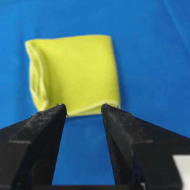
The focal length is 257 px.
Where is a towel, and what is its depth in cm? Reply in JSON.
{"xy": [75, 73], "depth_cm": 41.3}
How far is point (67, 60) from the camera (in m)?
0.428
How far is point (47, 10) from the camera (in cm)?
52.7
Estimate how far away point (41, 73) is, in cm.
38.5
